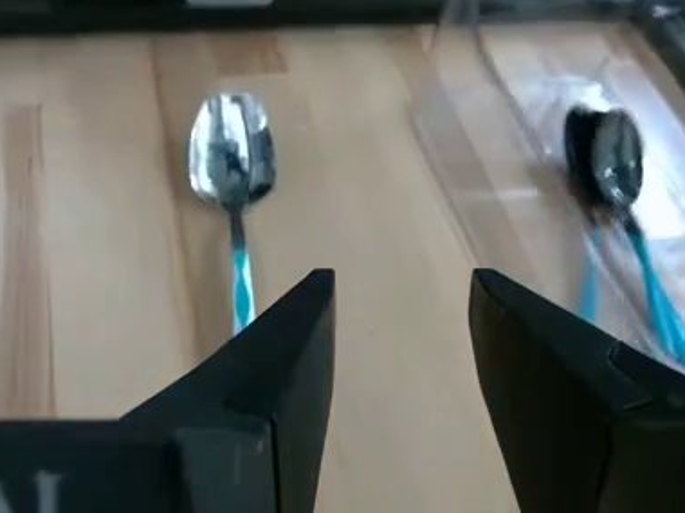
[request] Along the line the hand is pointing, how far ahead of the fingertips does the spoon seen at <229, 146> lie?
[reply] The spoon seen at <229, 146>: 16.8 centimetres.
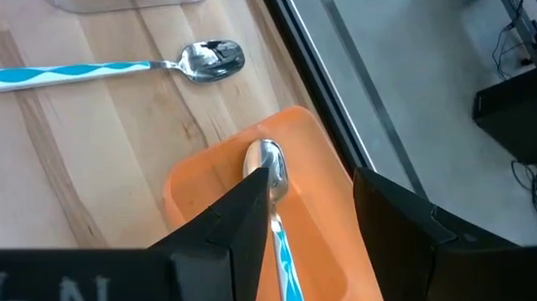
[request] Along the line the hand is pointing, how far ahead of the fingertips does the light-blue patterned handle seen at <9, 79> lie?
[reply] The light-blue patterned handle seen at <9, 79>: 11.1 centimetres.
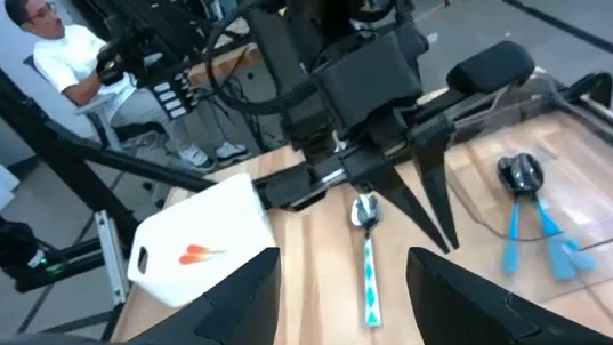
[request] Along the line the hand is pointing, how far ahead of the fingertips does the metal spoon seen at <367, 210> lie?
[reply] The metal spoon seen at <367, 210>: 38.0 centimetres.
